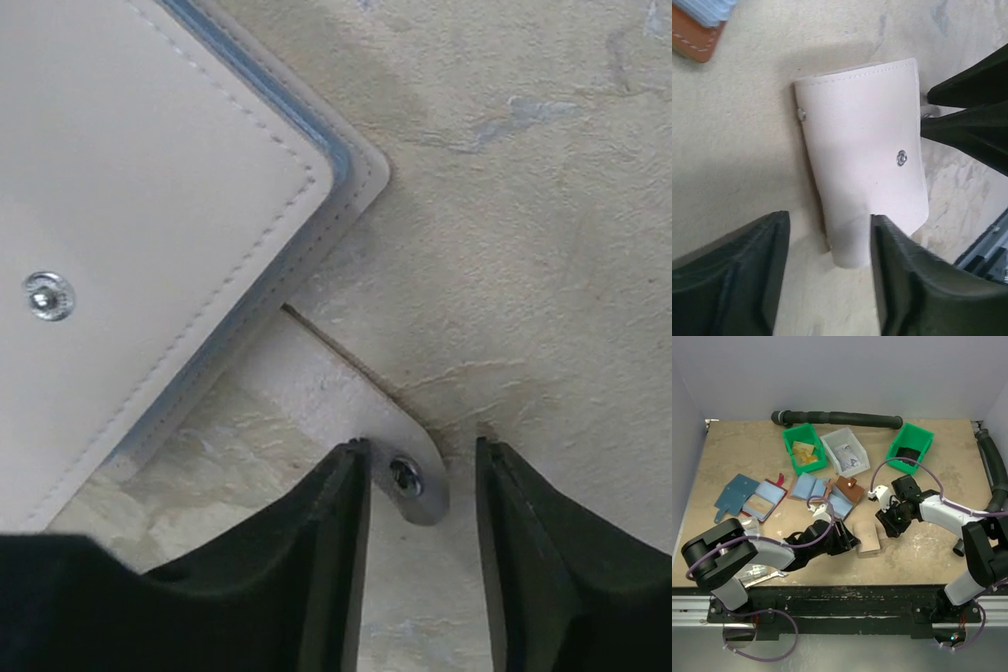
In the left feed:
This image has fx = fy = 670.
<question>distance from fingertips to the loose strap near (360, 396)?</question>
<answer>2.2 centimetres.</answer>
